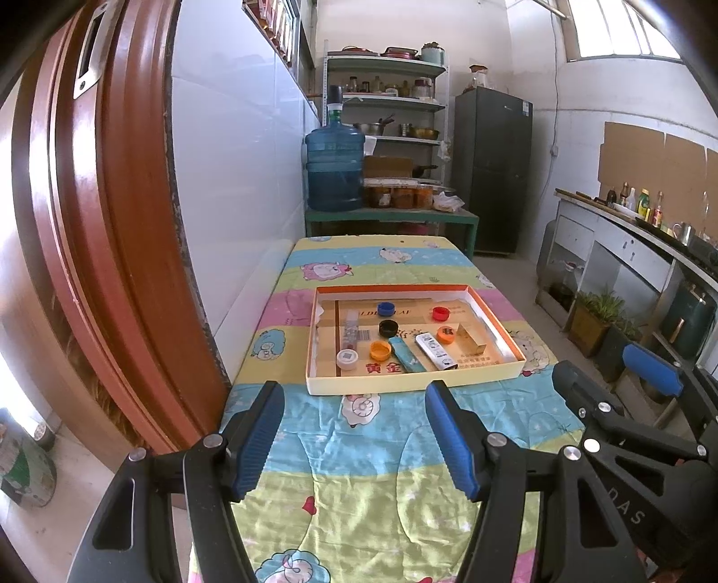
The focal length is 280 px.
* **depth to the spot at pixel (319, 243):** 32.4 inches
* **estimated depth of the spot at pixel (370, 342):** 16.3 inches
* **range to the spot at pixel (405, 197):** 47.3 inches
* **nearer to lens (the spot at pixel (523, 322) / the spot at pixel (489, 467)):** the spot at pixel (489, 467)
* **closest to lens, the spot at pixel (343, 156) or the spot at pixel (256, 120):** the spot at pixel (256, 120)
